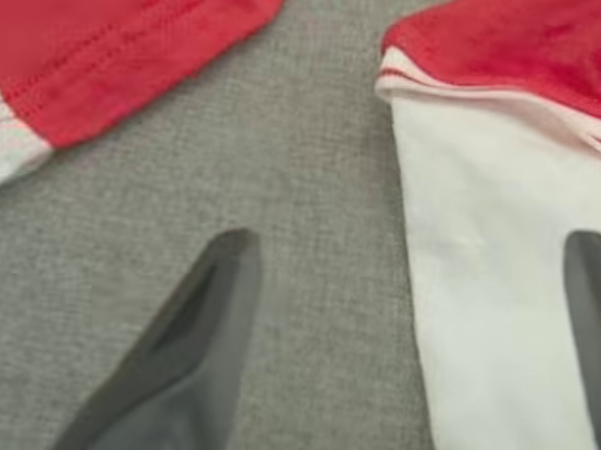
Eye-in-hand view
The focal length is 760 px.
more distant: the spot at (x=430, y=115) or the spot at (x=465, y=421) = spot at (x=430, y=115)
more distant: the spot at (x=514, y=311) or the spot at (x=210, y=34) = spot at (x=210, y=34)
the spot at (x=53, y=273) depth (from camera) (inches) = 6.6
